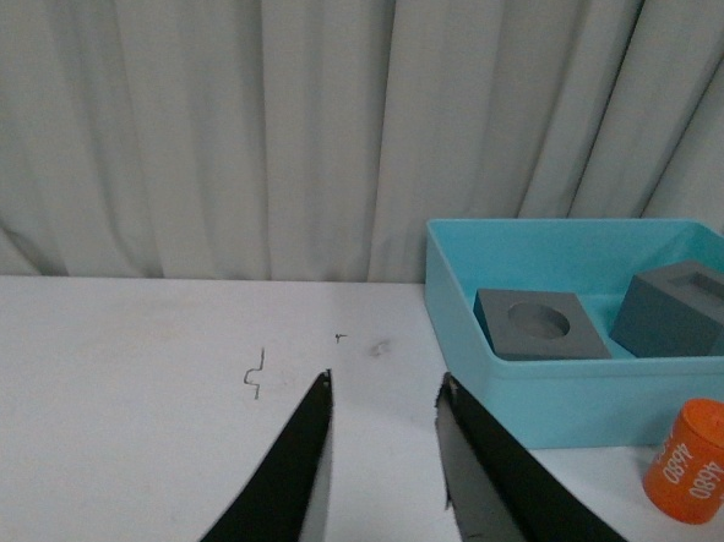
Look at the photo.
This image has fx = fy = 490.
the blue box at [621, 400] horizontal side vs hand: right
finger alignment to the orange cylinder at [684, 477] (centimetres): 22.8 right and 21.2 down
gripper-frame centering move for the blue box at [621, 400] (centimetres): 20.4 right and 18.9 down
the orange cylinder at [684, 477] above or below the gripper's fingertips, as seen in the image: below
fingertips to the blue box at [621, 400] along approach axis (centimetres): 18.3
